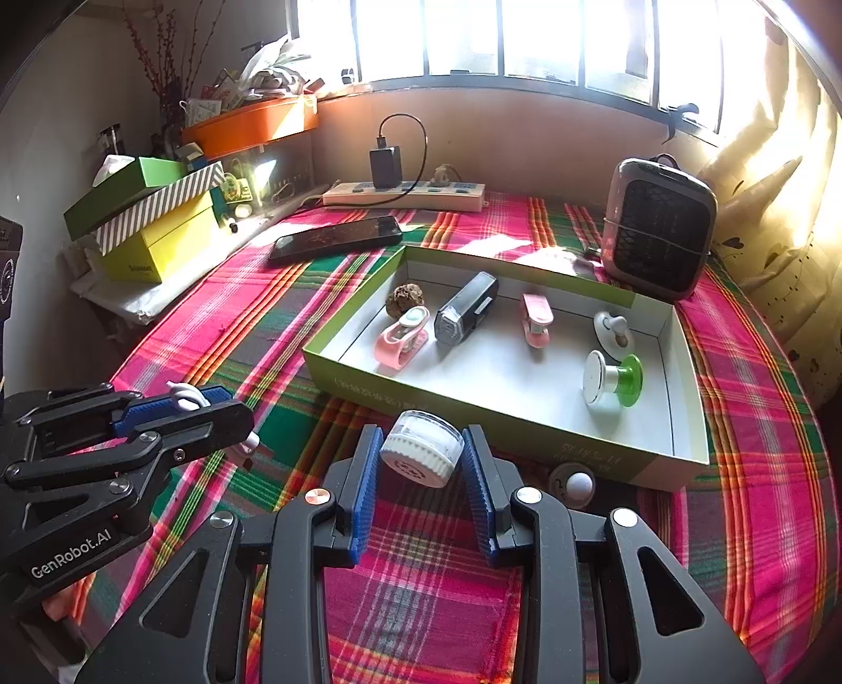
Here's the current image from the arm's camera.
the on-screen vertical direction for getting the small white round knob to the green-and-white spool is up
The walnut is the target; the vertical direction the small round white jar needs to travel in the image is up.
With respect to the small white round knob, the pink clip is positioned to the left in the frame.
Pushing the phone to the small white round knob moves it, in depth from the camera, closer
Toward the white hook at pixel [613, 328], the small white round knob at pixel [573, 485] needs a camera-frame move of 7.0 cm to the right, 7.5 cm up and 7.8 cm forward.
